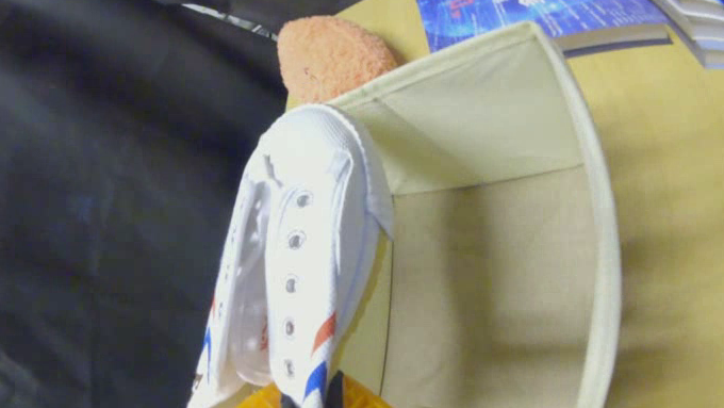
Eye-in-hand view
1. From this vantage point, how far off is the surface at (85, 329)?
About 39.2 centimeters.
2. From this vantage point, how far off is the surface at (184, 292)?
About 54.0 centimeters.
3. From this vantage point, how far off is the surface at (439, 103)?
About 18.4 centimeters.
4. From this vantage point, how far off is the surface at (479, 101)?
About 17.7 centimeters.
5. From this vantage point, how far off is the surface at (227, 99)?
About 63.2 centimeters.
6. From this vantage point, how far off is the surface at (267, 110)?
About 69.5 centimeters.
